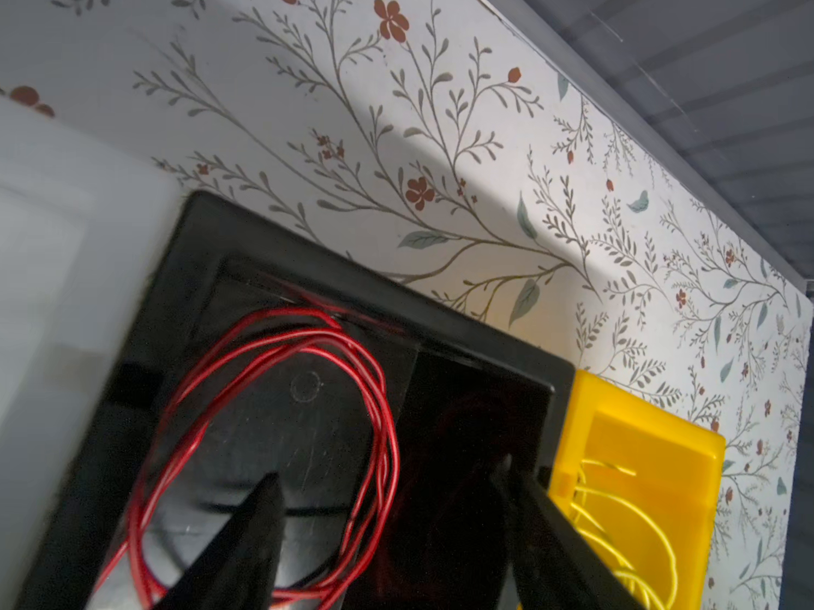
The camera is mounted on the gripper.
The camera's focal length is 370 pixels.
How far away is the glossy yellow bin located at (653, 467) from the hand's fingertips (meters)? Format: JSON
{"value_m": 0.161}
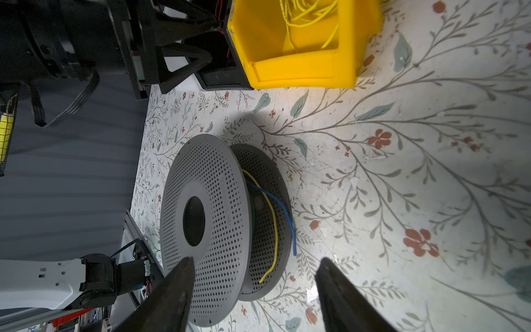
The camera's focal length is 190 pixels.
How far away is the glossy yellow bin located at (277, 66) from the hand's fingertips (meters)? Format: JSON
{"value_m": 0.170}
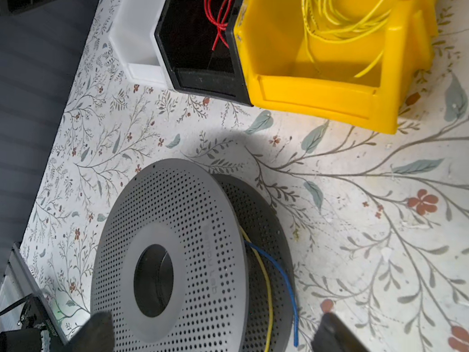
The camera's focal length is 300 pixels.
How far away is the glossy yellow bin located at (321, 89) from the hand's fingertips (meters)? Format: JSON
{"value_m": 0.174}
